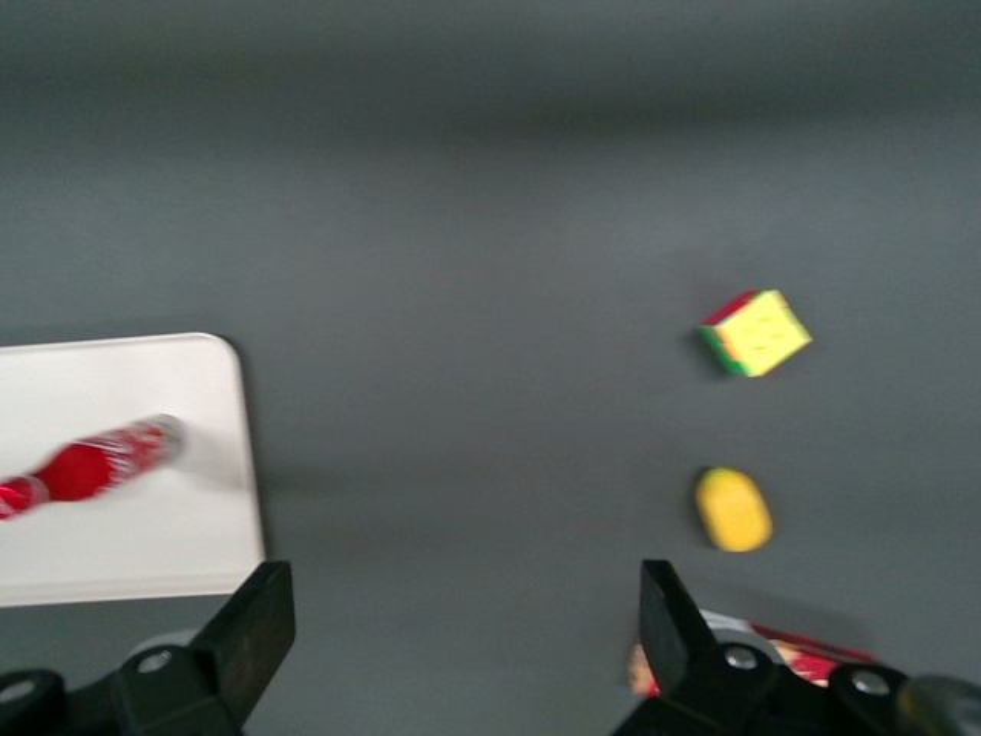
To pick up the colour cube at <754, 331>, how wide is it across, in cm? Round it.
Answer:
8 cm
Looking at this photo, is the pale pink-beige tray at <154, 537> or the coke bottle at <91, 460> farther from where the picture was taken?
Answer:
The pale pink-beige tray
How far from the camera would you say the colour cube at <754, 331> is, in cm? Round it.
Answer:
51 cm
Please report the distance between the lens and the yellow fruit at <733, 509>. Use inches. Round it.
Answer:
21 in
